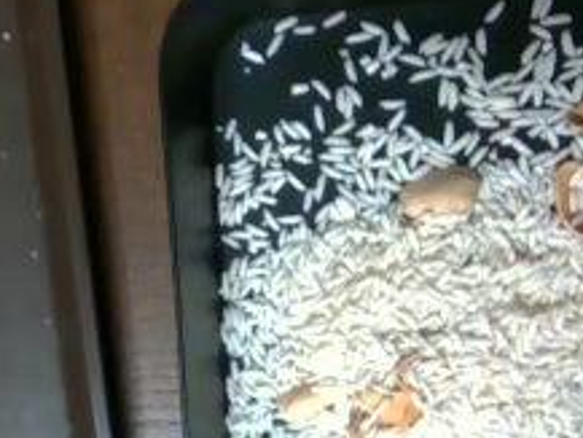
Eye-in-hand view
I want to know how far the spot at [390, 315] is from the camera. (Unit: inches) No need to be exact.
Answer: 9 inches
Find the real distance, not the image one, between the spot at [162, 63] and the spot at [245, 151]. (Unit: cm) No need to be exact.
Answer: 3 centimetres
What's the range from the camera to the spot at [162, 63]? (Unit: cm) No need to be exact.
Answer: 23 centimetres
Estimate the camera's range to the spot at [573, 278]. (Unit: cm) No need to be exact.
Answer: 24 centimetres
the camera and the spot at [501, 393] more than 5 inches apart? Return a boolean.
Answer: true
